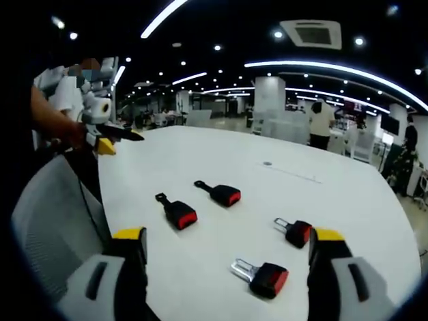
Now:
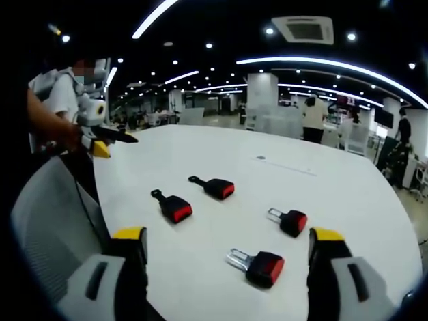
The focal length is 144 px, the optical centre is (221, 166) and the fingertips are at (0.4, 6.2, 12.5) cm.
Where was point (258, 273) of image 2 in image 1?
[262, 284]
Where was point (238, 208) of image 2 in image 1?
[244, 216]
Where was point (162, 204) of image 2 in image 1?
[167, 209]
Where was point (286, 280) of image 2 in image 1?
[289, 291]
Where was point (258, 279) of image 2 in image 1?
[261, 290]
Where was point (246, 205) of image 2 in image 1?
[251, 213]
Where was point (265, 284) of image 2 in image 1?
[269, 295]
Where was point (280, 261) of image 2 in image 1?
[285, 273]
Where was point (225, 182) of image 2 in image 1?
[231, 189]
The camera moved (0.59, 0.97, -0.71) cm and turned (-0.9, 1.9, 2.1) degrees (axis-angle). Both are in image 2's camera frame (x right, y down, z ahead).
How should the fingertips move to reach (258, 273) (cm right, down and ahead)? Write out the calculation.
In image 1: (262, 284)
Lens distortion: too large to triangulate
Estimated depth ≈ 15.1 cm
Right of the camera ≈ 4.9 cm
Down from the camera ≈ 14.4 cm
From the fingertips = (right, down, depth) - fingertips = (4.9, 14.4, 15.1) - (0.4, 6.2, 12.5) = (4.5, 8.2, 2.6) cm
If I closed now, would that point be between the fingertips? no
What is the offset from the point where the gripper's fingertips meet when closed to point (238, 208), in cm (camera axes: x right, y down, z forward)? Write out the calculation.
In image 1: (244, 216)
Lens distortion: small
Without the rotation = (244, 216) rotated by (0.9, -1.9, -2.1) degrees = (241, 212)
Shift in y = 212 - 208 = 4 px, too small to triangulate
Estimated depth ≈ 32.0 cm
Right of the camera ≈ 3.8 cm
Down from the camera ≈ 9.6 cm
From the fingertips = (right, down, depth) - fingertips = (3.8, 9.6, 32.0) - (0.4, 6.2, 12.5) = (3.4, 3.4, 19.5) cm
If I closed now, would that point be between the fingertips? no
